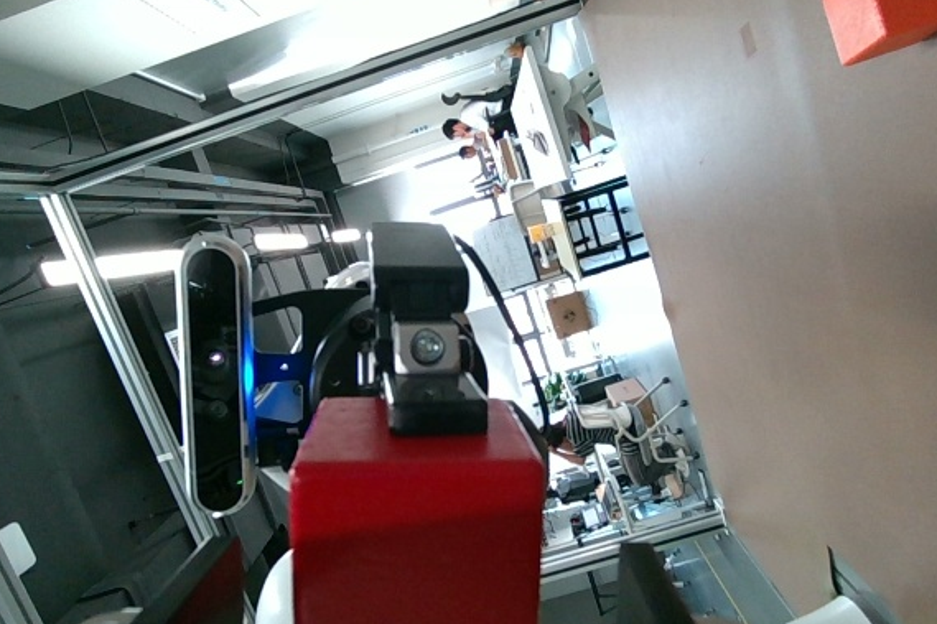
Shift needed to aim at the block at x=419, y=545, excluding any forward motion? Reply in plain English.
About 0.1 centimeters left and 1.9 centimeters up.
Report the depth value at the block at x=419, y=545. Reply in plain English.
12.8 centimeters, roughly.
